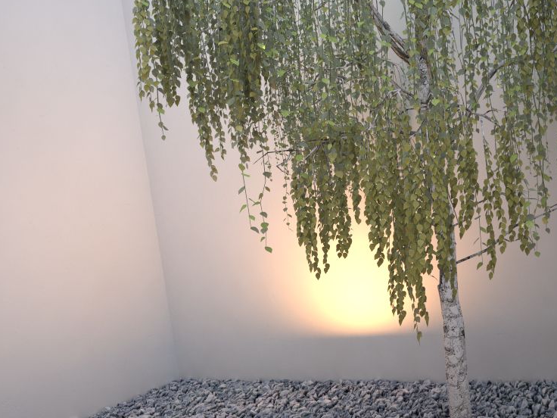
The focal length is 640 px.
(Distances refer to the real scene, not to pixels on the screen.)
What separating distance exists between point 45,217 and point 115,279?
0.57 m

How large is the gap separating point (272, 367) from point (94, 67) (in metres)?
2.19

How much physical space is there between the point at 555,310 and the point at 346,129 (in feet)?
5.54

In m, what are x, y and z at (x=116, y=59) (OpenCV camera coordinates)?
(-0.99, -0.94, 4.76)

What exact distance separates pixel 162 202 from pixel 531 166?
258 centimetres

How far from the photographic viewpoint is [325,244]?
2.46 meters

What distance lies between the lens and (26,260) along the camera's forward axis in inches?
163

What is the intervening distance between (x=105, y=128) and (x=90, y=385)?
62.7 inches

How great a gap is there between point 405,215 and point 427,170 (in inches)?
7.2

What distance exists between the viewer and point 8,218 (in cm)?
410

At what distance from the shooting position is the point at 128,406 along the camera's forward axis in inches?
173

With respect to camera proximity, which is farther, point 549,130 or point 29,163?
point 29,163

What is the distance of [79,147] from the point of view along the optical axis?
14.7 ft

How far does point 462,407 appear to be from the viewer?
2907 millimetres

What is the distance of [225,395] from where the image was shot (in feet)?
13.9

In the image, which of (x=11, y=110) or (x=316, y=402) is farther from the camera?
(x=11, y=110)

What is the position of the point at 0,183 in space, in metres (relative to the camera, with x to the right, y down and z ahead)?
(-1.41, -0.11, 4.09)

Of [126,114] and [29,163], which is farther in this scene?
[126,114]

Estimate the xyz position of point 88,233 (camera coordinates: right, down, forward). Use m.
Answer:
(-1.09, 0.17, 4.45)

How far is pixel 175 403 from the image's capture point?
420 centimetres

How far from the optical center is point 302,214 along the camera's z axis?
232cm

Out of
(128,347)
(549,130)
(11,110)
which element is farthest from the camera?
(128,347)

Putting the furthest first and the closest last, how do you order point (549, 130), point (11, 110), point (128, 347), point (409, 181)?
point (128, 347) → point (11, 110) → point (549, 130) → point (409, 181)
